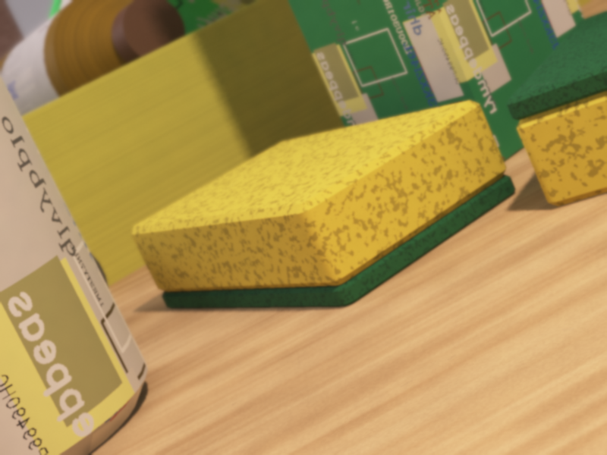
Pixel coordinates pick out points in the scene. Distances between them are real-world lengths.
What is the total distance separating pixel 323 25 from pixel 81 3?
0.19 metres

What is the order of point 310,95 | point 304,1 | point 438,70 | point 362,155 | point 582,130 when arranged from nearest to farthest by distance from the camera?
point 582,130 < point 362,155 < point 438,70 < point 304,1 < point 310,95

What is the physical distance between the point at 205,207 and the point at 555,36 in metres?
0.14

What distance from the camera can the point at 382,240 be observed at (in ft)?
1.13

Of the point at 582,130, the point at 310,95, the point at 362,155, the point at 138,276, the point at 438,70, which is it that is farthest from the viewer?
the point at 310,95

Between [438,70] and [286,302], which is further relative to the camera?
[438,70]

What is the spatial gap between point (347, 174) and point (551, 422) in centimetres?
13.5

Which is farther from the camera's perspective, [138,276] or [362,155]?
[138,276]

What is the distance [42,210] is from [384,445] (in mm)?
119

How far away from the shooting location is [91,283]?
0.33 m

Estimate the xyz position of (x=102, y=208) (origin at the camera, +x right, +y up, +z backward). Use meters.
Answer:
(-0.080, 0.008, -0.512)

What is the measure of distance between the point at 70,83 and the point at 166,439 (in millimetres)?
314

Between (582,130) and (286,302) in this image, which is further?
(286,302)

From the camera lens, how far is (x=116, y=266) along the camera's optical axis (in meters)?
0.51

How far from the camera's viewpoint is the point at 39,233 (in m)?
0.31

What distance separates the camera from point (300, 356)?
317mm

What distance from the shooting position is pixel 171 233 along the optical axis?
39.7cm

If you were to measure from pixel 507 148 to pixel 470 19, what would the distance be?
43 mm

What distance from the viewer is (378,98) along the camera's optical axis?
0.44 m

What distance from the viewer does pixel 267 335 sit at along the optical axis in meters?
0.35

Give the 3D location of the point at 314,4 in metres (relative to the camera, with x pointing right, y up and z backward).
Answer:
(0.004, 0.077, -0.440)

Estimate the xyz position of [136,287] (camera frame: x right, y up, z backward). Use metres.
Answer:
(-0.063, -0.023, -0.486)

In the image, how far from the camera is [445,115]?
0.36 meters
